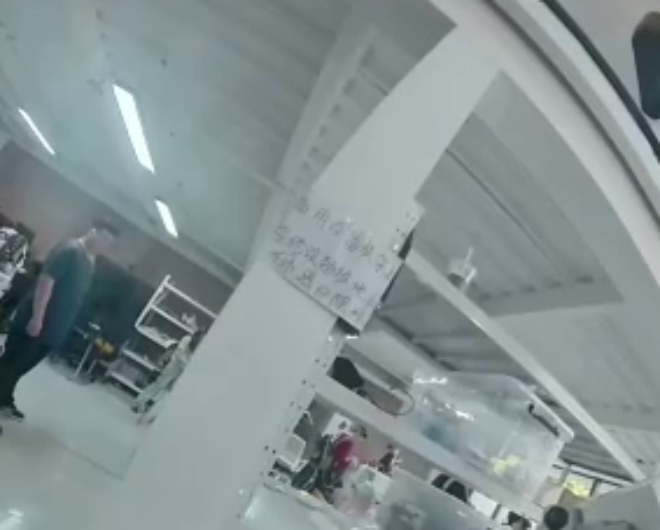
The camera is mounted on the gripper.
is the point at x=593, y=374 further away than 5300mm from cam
No
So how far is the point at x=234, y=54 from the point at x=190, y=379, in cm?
227.1cm
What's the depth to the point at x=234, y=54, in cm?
224.7cm
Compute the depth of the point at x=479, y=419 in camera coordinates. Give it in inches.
39.5in
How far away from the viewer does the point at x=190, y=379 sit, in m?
0.660m
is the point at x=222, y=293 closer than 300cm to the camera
No
